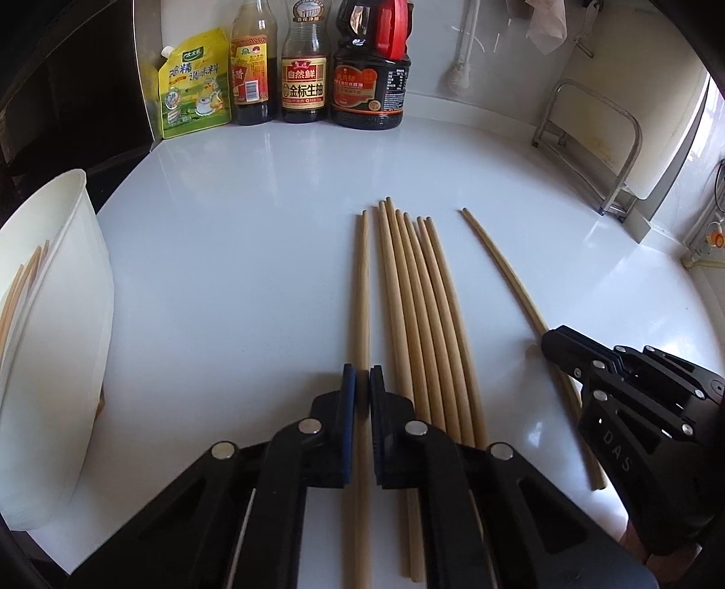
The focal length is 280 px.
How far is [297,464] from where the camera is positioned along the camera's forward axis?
0.06 metres

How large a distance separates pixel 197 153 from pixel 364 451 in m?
0.36

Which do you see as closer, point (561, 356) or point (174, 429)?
point (174, 429)

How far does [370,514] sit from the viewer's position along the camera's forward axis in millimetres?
94

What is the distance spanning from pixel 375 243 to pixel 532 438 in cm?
15.6

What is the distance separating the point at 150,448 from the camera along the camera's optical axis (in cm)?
9.5

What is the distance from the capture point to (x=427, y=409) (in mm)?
120

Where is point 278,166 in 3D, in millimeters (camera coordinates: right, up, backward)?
(-81, 134, -239)

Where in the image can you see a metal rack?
(593, 141)

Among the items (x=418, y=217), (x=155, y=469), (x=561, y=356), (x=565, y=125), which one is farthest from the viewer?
(x=565, y=125)

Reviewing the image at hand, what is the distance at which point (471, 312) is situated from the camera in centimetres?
15.9

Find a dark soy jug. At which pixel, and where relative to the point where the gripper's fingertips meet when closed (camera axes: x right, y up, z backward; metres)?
(371,77), offset (0.011, 0.303, -0.118)

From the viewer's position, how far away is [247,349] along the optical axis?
0.13 meters

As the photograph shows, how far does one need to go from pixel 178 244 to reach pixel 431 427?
202 millimetres

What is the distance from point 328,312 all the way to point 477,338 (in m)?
0.09

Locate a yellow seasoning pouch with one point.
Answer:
[195,86]

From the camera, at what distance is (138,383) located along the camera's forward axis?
113 millimetres

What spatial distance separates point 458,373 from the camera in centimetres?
13.1

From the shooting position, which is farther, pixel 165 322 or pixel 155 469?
pixel 165 322

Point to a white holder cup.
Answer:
(50, 326)

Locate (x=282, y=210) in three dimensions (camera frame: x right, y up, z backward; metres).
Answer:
(-0.061, 0.072, -0.199)

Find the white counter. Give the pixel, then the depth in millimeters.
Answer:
(253, 254), 171 millimeters
